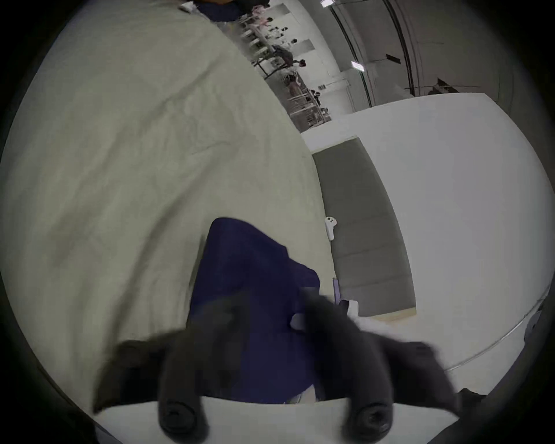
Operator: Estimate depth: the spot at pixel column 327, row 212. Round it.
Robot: Maybe 36 in.
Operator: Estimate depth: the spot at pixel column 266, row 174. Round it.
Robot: Maybe 14 in.
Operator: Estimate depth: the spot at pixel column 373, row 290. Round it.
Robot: Maybe 26 in.
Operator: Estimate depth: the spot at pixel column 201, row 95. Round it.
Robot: Maybe 9 in.
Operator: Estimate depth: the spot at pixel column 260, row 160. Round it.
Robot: Maybe 14 in.
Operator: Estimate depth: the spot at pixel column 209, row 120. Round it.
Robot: Maybe 9 in.
